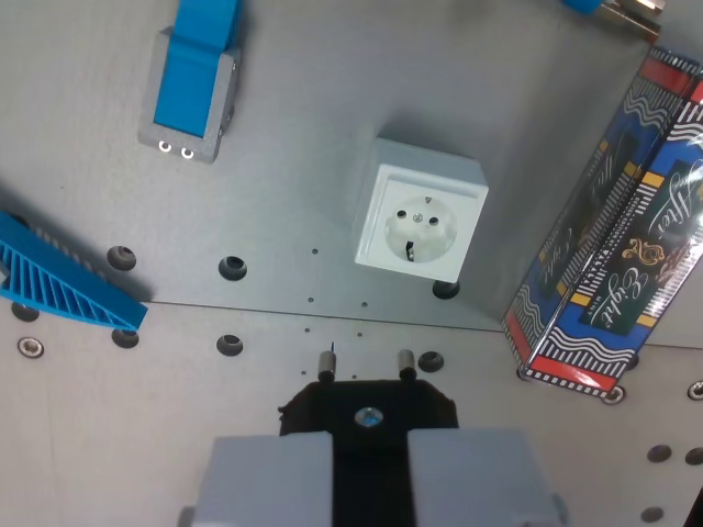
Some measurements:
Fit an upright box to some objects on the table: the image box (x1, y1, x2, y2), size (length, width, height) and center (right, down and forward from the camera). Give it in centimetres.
1. white power socket: [355, 139, 488, 282], [6.4, 6.3, 5.0], [3.6, -3.3, 38.3] cm

